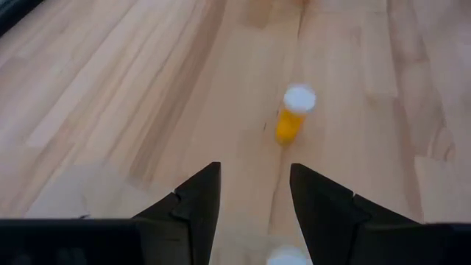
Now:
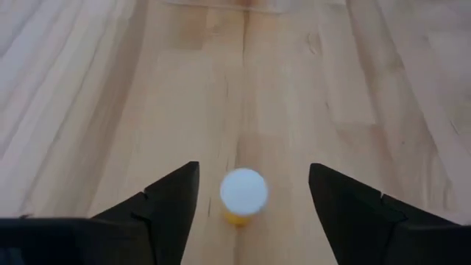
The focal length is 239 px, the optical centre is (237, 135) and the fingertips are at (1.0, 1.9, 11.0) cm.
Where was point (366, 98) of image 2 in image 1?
[393, 79]
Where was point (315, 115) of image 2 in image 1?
[350, 85]
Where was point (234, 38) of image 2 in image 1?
[292, 25]
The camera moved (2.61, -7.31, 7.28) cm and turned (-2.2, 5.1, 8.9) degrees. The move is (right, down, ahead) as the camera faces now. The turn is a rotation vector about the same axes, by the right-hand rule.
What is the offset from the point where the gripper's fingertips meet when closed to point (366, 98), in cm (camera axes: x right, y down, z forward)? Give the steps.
Same point in image 1: (393, 79)
Lens distortion: small
Without the rotation = (393, 79) rotated by (2.2, -5.1, -8.9) degrees = (355, 51)
Parallax in y = 51 − 98 = -47 px
Pixels from centre = 51 − 135 = -84 px
Depth = (focal length × move down − pixels from centre × move ahead) ÷ parallax = (239 × (-7.31) − (-84) × 7.28) ÷ (-47) = (-1747.09 − (-611.52)) ÷ (-47) = -1135.57 ÷ (-47) = 24.2 cm
Right of the camera ≈ 13.2 cm
Down from the camera ≈ -3.8 cm
From the fingertips = (right, down, depth) − fingertips = (13.2, -3.8, 24.2) − (1.0, 1.9, 11.0) = (12.2, -5.7, 13.2) cm
Is that point where the fingertips would close? no
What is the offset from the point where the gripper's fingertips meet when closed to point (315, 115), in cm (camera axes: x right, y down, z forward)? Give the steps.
Same point in image 1: (350, 85)
Lens distortion: small
Without the rotation = (350, 85) rotated by (2.2, -5.1, -8.9) degrees = (317, 62)
Parallax in y = 62 − 115 = -53 px
Pixels from centre = 62 − 135 = -73 px
Depth = (focal length × move down − pixels from centre × move ahead) ÷ parallax = (239 × (-7.31) − (-73) × 7.28) ÷ (-53) = (-1747.09 − (-531.44)) ÷ (-53) = -1215.65 ÷ (-53) = 22.9 cm
Right of the camera = (x − centre x) × depth ÷ focal length = (315 − 237) × 22.9 ÷ 239 = 7.5 cm
Down from the camera = (y − centre y) × depth ÷ focal length = (115 − 135) × 22.9 ÷ 239 = -1.9 cm
From the fingertips = (right, down, depth) − fingertips = (7.5, -1.9, 22.9) − (1.0, 1.9, 11.0) = (6.5, -3.8, 11.9) cm
Is that point where the fingertips would close? no
